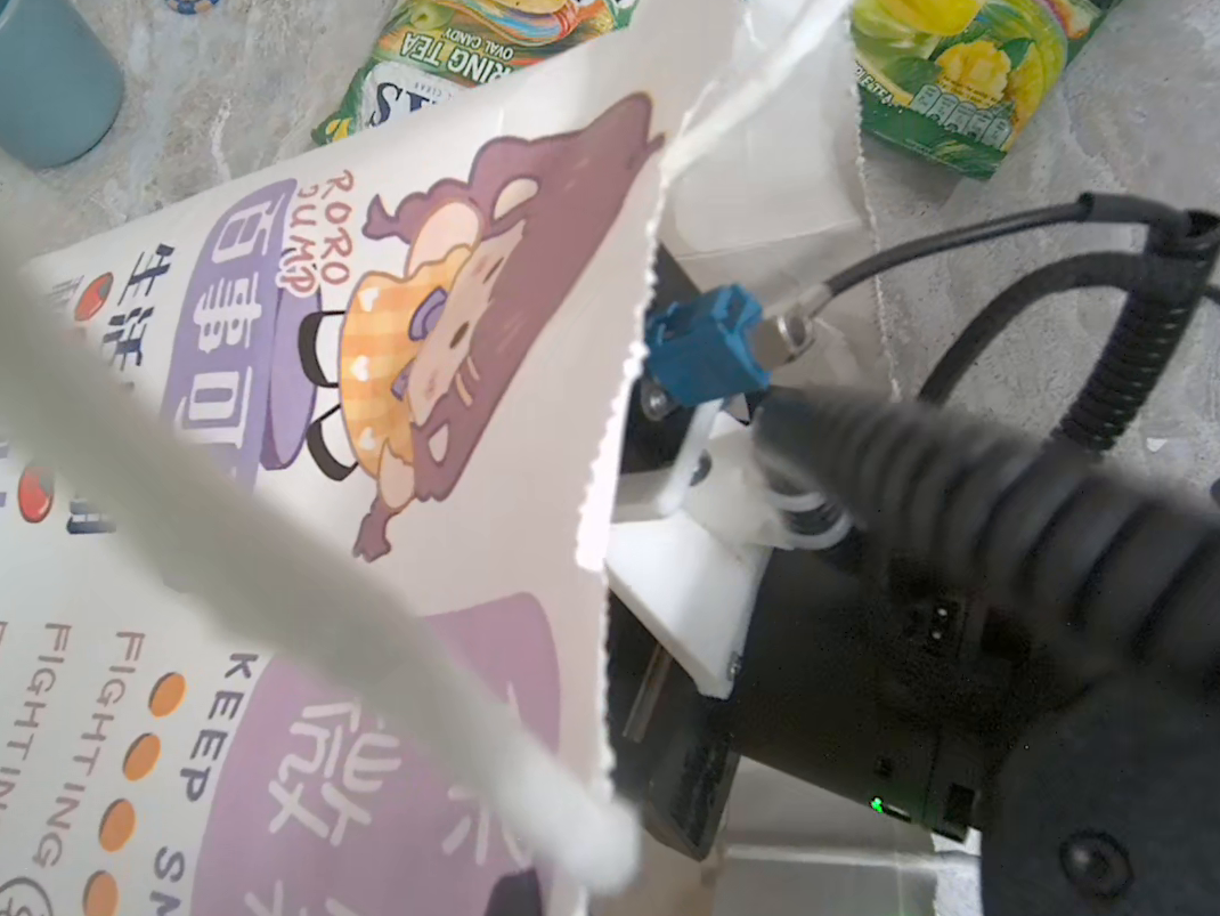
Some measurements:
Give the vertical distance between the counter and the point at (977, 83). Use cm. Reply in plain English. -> Its height is 2 cm.
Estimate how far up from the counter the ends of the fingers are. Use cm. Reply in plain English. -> The drop is 20 cm.
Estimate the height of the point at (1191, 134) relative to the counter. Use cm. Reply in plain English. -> Its height is 0 cm.
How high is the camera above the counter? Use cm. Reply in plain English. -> It's 31 cm up.
